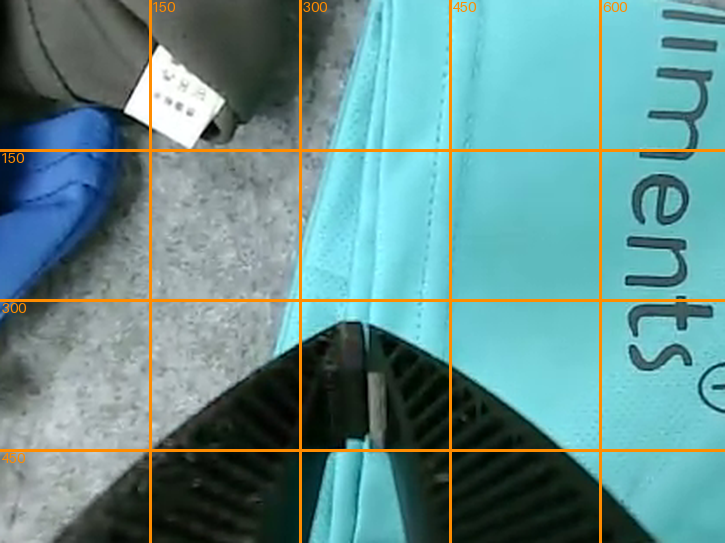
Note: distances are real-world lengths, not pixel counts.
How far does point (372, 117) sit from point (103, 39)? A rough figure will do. Roughly 5 cm
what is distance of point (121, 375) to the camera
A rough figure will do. Roughly 19 cm
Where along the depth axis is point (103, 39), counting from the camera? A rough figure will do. Roughly 15 cm
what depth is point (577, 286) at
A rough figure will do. Roughly 17 cm
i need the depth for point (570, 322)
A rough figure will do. Roughly 17 cm
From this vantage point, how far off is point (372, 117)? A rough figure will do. Roughly 17 cm
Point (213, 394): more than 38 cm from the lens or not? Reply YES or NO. NO
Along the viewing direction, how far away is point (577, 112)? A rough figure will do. Roughly 16 cm
